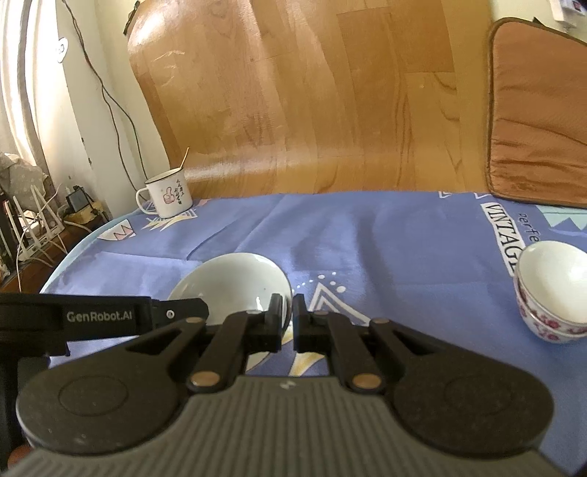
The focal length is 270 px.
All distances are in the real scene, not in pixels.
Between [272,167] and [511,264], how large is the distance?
0.466 metres

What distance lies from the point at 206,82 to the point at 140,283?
0.436 metres

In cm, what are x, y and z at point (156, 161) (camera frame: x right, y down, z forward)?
(-36.7, -20.8, 70.1)

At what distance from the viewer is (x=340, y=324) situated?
0.290ft

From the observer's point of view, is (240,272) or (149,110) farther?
(149,110)

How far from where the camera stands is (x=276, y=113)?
1.639ft

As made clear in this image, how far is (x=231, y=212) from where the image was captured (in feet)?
1.570

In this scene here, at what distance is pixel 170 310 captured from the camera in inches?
5.41

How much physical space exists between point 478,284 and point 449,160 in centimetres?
29.4

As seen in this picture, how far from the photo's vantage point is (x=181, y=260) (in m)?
0.348

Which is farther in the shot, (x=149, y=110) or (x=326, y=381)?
(x=149, y=110)

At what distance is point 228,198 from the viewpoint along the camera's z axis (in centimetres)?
56.4

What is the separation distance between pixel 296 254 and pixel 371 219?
0.115m

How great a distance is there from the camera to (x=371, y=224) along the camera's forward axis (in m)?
0.335

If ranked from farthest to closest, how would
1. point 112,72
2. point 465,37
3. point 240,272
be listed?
point 112,72
point 465,37
point 240,272

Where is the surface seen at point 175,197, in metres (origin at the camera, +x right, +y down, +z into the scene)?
(-0.230, -0.077, 0.537)

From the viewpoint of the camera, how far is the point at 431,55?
0.326 metres
